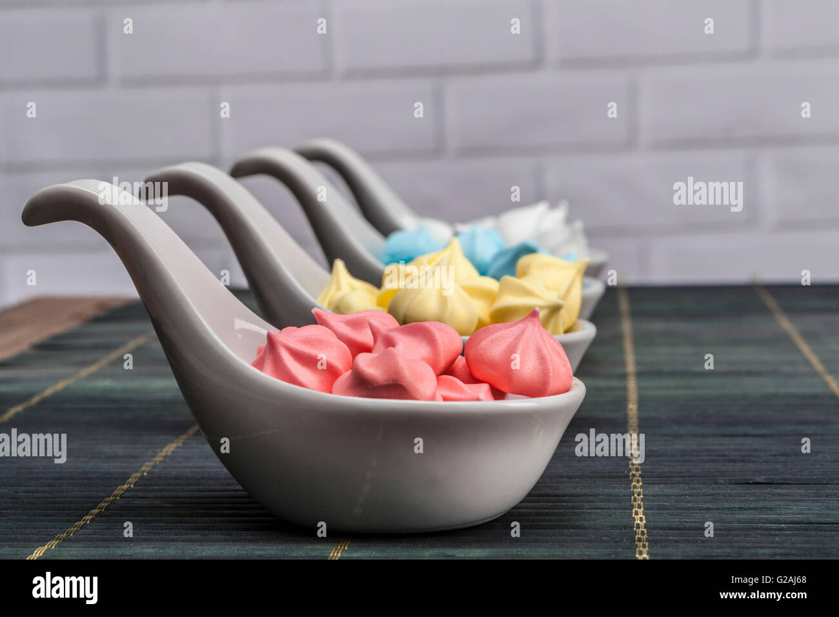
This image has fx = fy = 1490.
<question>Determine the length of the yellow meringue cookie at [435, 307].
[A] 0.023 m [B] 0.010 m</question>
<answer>A</answer>
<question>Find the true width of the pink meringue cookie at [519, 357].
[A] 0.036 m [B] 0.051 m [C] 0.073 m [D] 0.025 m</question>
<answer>D</answer>
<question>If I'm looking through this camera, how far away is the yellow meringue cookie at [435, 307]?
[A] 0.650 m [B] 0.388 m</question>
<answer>B</answer>
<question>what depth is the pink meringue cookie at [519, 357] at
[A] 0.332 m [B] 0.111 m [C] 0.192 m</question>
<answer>A</answer>
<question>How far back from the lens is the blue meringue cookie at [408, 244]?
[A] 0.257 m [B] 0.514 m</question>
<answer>B</answer>
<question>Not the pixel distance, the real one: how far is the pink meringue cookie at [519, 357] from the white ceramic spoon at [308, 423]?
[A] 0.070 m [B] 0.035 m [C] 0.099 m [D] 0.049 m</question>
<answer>D</answer>
